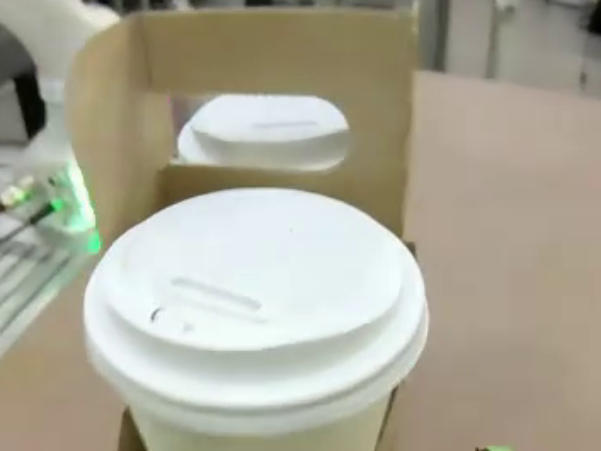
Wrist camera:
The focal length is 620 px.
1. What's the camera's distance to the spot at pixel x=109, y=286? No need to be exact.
14 cm
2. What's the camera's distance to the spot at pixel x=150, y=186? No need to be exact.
19 cm
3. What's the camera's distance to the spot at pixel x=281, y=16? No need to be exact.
16 cm
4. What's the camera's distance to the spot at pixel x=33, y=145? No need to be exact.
71 cm
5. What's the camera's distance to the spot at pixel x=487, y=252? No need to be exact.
45 cm
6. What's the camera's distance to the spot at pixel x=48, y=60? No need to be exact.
62 cm
